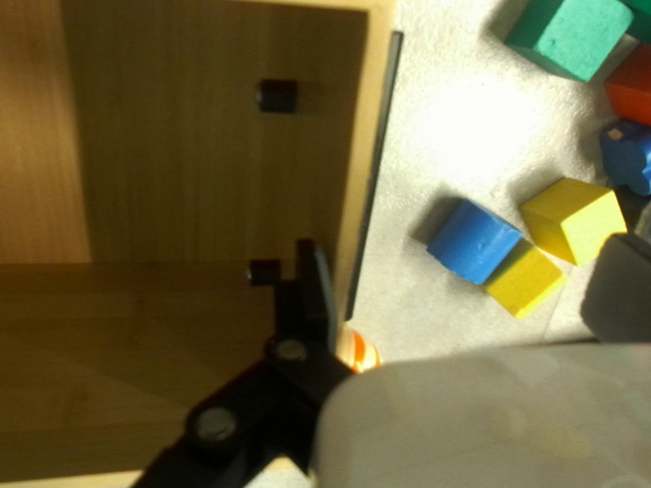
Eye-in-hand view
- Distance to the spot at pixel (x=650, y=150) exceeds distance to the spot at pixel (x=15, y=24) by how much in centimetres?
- About 8.6 cm.
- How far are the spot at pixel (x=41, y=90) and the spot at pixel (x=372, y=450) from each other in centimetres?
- About 22.1 cm.
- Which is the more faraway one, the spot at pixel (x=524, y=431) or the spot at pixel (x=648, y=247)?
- The spot at pixel (x=648, y=247).
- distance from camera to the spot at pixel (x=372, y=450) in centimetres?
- About 7.0 cm.
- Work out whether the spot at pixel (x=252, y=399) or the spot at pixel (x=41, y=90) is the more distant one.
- The spot at pixel (x=41, y=90).
